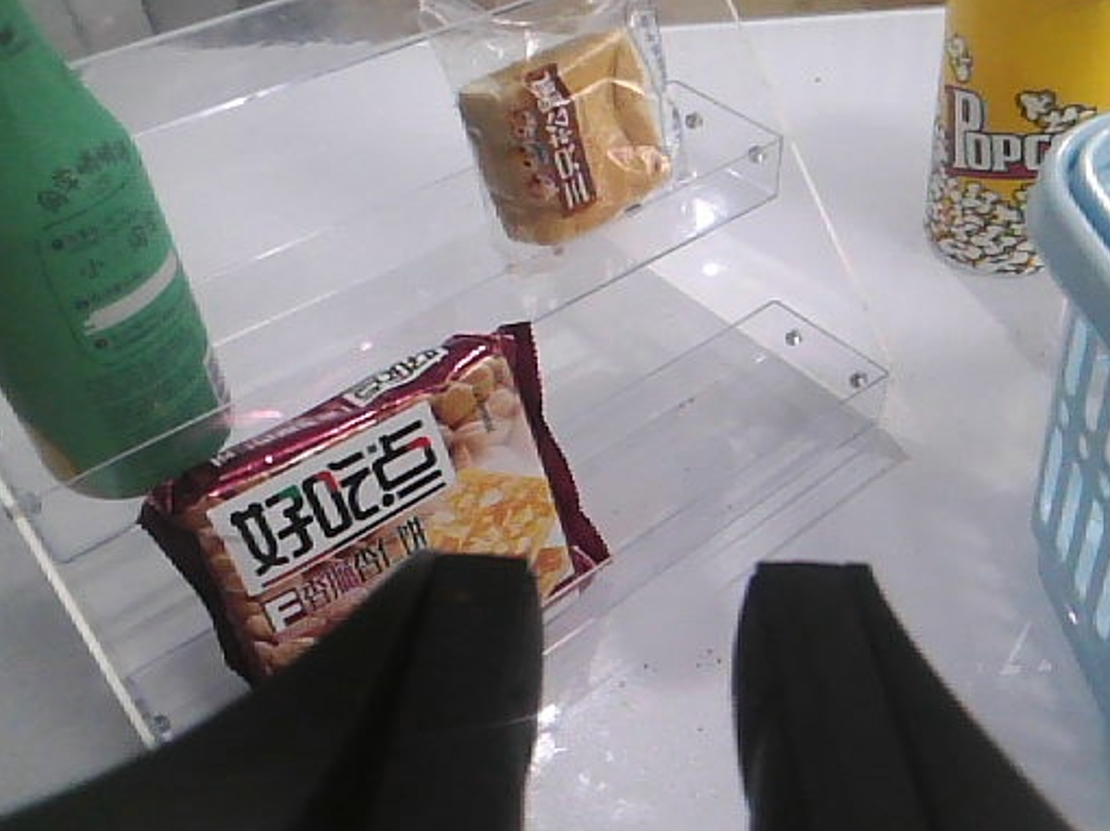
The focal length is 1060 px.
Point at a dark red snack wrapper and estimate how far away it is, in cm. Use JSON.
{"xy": [434, 455], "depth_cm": 37.9}
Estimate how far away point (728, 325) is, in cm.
59.7
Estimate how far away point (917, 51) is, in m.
0.834
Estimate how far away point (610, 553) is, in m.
0.464
